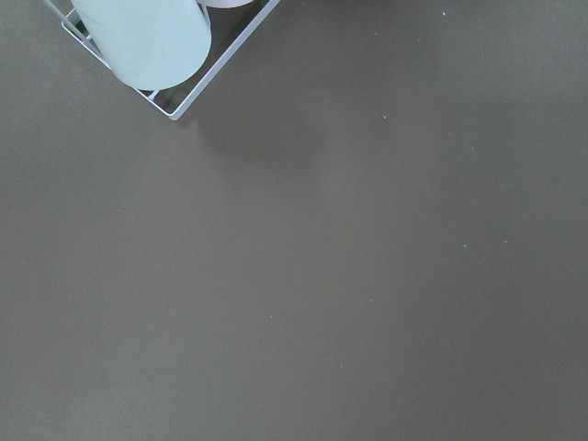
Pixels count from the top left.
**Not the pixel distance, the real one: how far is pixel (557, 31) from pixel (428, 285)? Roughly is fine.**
approx. 26 cm

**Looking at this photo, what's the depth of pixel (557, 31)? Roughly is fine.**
approx. 39 cm

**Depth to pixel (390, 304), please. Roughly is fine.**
approx. 38 cm

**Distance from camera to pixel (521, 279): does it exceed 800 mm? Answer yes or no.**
no

